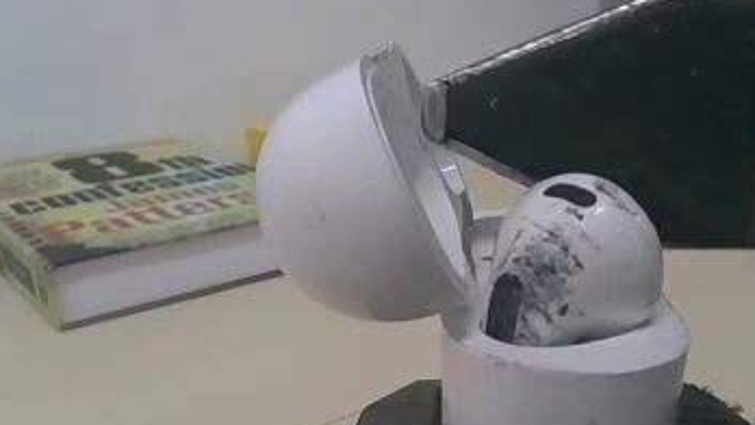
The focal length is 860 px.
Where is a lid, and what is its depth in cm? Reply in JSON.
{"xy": [361, 196], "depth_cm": 6.3}
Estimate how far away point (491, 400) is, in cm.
6.8
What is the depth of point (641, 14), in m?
0.084
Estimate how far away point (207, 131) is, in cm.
64.4
